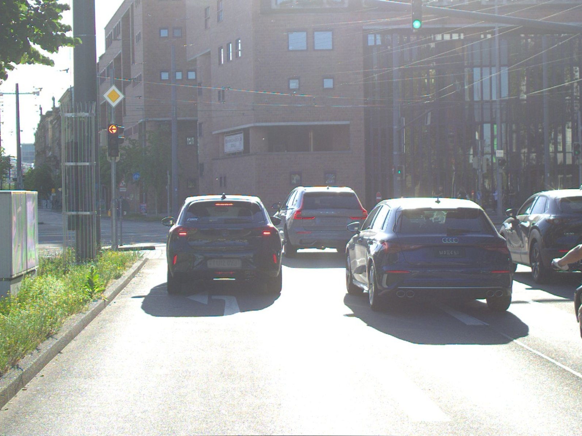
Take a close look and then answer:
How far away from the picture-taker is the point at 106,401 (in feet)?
29.7

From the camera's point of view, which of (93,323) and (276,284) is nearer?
(93,323)

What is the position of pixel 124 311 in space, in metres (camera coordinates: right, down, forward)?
(-2.08, 1.16, 15.54)

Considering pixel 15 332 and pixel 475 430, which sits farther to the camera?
pixel 15 332

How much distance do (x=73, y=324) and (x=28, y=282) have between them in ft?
11.6

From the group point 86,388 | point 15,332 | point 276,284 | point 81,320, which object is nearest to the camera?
point 86,388

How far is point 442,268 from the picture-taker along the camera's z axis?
1489 centimetres

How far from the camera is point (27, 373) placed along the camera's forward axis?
971 cm

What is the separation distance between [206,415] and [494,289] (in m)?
7.11

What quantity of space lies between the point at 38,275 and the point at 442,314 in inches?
214

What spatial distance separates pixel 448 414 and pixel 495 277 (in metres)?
6.54

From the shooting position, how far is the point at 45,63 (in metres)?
13.7

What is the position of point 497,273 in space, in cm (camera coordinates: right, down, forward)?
(247, 67, 1499)

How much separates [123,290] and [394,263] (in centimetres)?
438

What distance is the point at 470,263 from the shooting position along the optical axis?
14.9 meters

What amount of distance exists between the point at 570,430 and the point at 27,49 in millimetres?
7715

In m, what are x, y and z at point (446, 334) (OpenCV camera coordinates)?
(1.66, 1.24, 13.26)

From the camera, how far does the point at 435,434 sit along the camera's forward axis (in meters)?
7.95

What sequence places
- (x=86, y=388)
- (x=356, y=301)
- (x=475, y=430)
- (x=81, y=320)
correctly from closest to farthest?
(x=475, y=430) → (x=86, y=388) → (x=81, y=320) → (x=356, y=301)

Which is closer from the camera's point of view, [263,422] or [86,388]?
[263,422]

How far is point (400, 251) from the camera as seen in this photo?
592 inches

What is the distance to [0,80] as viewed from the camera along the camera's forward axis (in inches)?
519

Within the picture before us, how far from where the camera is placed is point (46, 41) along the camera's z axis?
44.0 ft
